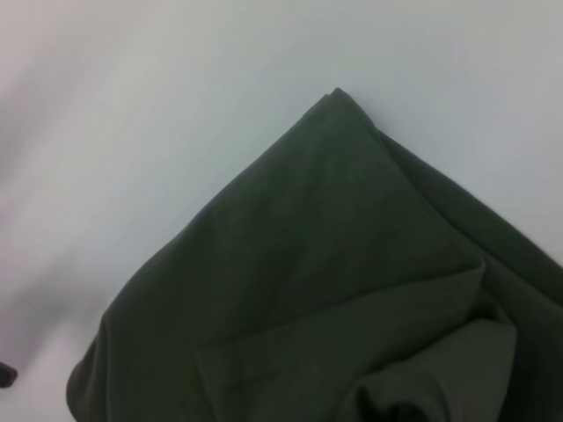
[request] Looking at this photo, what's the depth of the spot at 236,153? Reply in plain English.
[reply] Approximately 34.6 cm.
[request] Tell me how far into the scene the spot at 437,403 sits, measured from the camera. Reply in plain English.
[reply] Its depth is about 23.7 cm.
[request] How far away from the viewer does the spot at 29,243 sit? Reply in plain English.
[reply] 36.0 cm or so.
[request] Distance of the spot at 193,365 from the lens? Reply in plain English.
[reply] Somewhere near 27.4 cm.
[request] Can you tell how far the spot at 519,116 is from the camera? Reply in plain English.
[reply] Around 31.6 cm.
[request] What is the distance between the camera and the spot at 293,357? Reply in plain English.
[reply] The depth is 27.4 cm.
